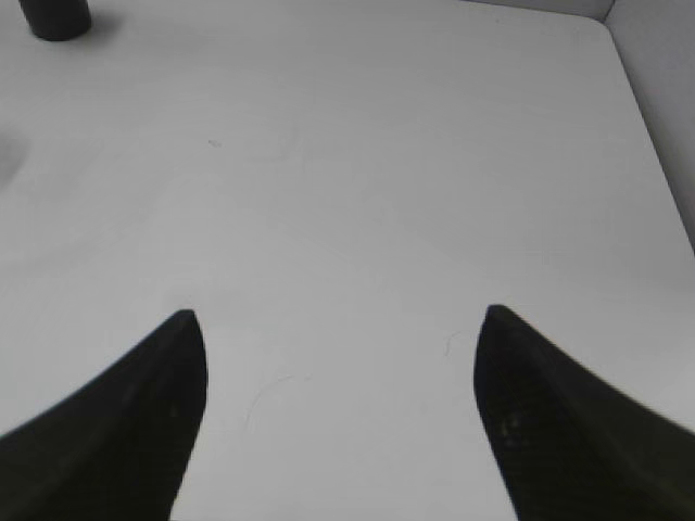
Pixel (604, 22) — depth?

64.7 cm.

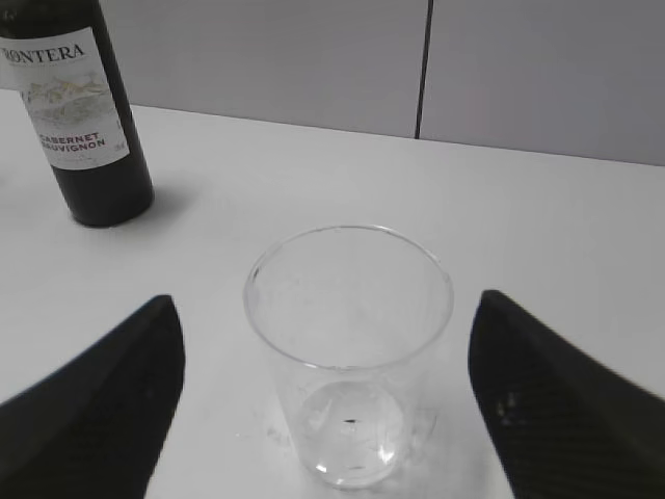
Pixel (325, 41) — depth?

41.8 cm.

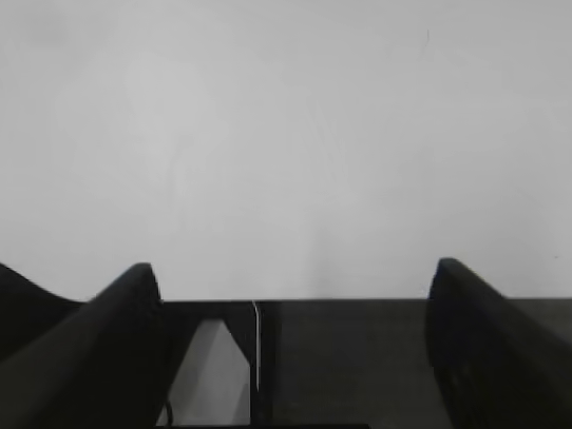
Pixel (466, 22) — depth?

25.3 cm.

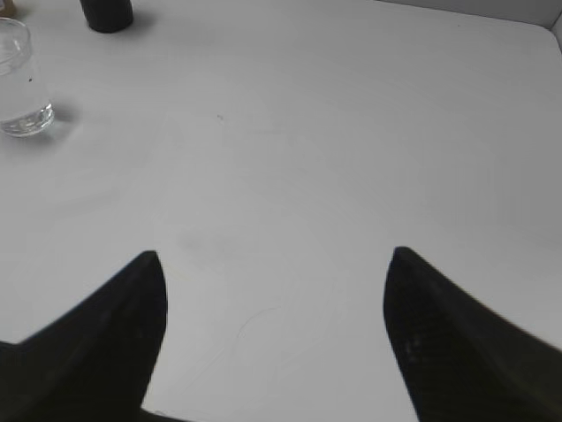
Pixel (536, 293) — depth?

36.9 cm.

